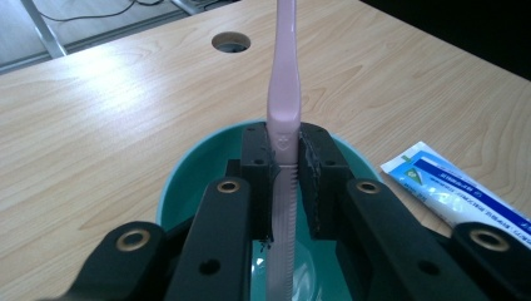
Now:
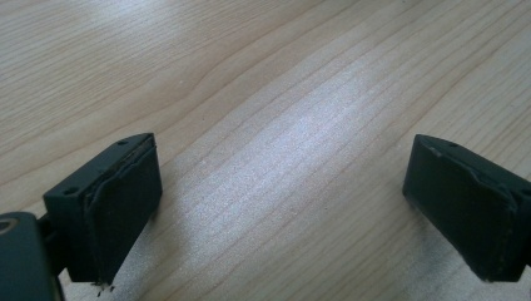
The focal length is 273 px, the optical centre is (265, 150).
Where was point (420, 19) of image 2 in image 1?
out of view
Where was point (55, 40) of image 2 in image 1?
out of view
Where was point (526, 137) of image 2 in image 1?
out of view
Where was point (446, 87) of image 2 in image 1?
out of view
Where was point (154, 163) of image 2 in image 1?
on the gripper
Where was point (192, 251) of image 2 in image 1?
out of view
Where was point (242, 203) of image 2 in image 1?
out of view
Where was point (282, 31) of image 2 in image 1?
out of view
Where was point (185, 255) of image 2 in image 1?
out of view
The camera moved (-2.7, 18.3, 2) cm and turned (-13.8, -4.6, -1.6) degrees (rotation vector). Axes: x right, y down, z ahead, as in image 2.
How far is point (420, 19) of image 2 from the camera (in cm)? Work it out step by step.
Match in image 1: out of view, so can't triangulate
Depth by eye ≈ 13.6 cm
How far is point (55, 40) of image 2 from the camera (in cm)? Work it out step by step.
Match in image 1: out of view, so can't triangulate
Depth by eye ≈ 12.5 cm
